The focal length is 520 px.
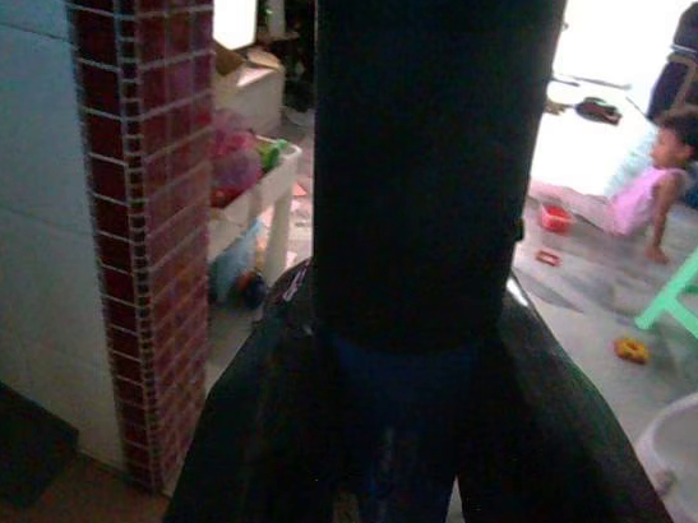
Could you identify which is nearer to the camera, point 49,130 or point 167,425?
point 49,130

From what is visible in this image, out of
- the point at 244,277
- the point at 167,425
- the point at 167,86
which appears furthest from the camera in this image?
the point at 244,277

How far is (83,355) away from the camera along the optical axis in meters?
0.767

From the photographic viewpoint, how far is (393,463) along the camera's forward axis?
73 mm

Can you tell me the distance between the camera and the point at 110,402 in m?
0.812

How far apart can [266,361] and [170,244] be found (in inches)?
25.62

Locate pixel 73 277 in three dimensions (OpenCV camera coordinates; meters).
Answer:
(-0.365, 0.021, 0.679)

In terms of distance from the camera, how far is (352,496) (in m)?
0.076

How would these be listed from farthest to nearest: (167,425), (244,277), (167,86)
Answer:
(244,277), (167,425), (167,86)

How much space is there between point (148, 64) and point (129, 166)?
0.109 m

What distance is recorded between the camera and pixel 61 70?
0.520 metres

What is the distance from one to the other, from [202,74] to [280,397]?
0.641 m

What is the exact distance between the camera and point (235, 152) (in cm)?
93.9

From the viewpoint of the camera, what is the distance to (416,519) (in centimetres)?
7.9

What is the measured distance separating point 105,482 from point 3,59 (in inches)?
27.90

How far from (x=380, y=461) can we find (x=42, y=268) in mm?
751

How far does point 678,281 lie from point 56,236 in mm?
1494

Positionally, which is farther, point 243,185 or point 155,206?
point 243,185

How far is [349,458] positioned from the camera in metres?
0.073

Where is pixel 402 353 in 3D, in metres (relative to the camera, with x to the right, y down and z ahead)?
(0.007, 0.012, 0.070)

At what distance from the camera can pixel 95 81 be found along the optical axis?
51.0cm

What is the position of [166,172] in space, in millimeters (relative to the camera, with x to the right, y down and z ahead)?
(-218, -106, 613)

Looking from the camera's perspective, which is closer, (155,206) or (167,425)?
(155,206)
